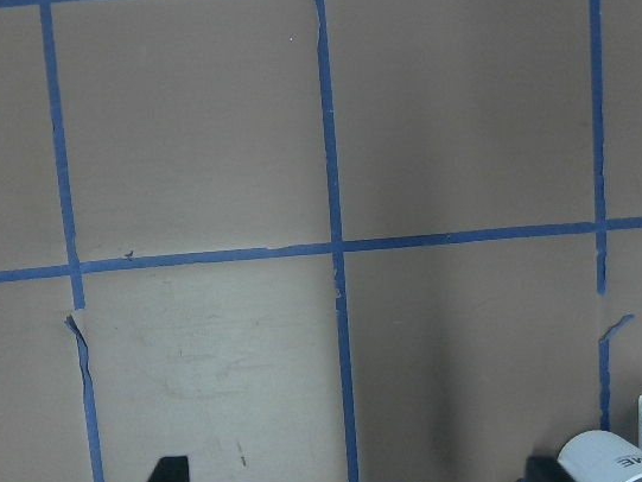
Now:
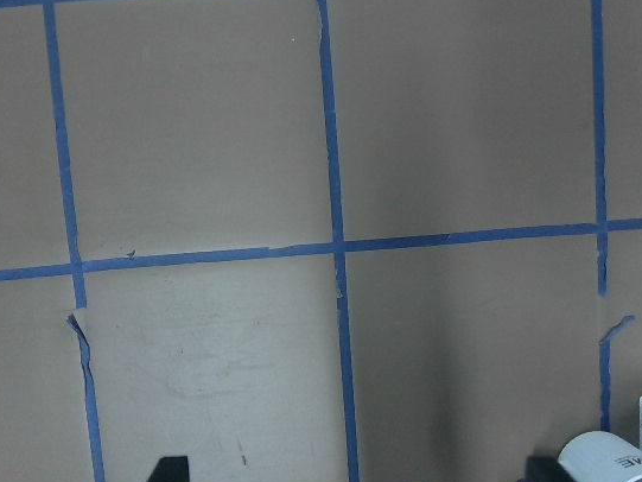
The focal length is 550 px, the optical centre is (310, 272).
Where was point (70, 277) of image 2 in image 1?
[68, 278]
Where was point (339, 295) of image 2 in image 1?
[338, 295]
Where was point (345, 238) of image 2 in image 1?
[344, 238]
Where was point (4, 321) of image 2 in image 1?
[2, 322]
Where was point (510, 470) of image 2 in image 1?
[510, 470]
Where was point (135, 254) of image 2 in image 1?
[134, 255]
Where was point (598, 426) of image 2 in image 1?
[598, 426]
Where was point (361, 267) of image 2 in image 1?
[359, 267]
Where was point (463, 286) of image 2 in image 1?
[462, 286]
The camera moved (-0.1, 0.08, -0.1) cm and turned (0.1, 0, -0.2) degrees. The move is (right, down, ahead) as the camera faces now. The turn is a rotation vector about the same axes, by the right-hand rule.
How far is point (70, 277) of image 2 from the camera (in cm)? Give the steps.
Same point in image 1: (68, 278)
Lens distortion: small
With the camera's turn undone = (68, 278) rotated by (-0.1, 0, 0.2) degrees = (68, 278)
Shift in x = 68 - 70 = -2 px, too small to triangulate
Depth by eye ≈ 50.7 cm
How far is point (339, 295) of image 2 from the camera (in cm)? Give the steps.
Same point in image 1: (338, 295)
Lens distortion: small
With the camera's turn undone = (338, 295) rotated by (-0.1, 0, 0.2) degrees = (338, 296)
Shift in x = 338 - 339 = -1 px, too small to triangulate
Depth by eye ≈ 51.0 cm
